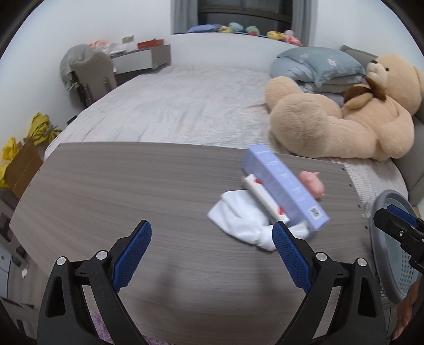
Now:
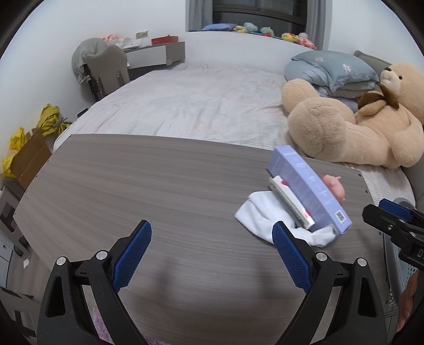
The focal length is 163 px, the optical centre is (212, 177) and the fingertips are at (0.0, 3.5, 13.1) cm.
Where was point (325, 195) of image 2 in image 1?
[298, 192]
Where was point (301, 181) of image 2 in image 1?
[273, 179]
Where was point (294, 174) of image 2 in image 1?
[266, 172]
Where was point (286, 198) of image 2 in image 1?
[259, 196]
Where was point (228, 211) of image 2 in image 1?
[202, 211]
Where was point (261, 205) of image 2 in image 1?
[234, 204]
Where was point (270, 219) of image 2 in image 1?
[242, 218]
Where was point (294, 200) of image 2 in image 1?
[267, 198]
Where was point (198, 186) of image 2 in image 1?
[175, 189]
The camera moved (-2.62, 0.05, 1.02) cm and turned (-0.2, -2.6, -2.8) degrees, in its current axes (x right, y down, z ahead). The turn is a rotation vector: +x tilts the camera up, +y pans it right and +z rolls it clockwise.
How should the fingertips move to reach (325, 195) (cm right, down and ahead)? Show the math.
Match in image 1: (298, 192)
Lens distortion: too large to triangulate
Estimated depth: about 16.4 cm
Right of the camera: about 13.9 cm
Down from the camera: about 2.2 cm
From the fingertips = (right, down, depth) - fingertips = (13.9, 2.2, 16.4) - (0.0, 3.5, 13.1) = (13.9, -1.3, 3.3) cm
If I closed now, would that point be between the fingertips? no
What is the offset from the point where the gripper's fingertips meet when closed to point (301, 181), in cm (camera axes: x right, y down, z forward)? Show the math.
Match in image 1: (273, 179)
Lens distortion: too large to triangulate
Estimated depth: about 18.5 cm
Right of the camera: about 11.3 cm
Down from the camera: about 0.5 cm
From the fingertips = (right, down, depth) - fingertips = (11.3, 0.5, 18.5) - (0.0, 3.5, 13.1) = (11.3, -3.0, 5.4) cm
If I closed now, would that point be between the fingertips? no
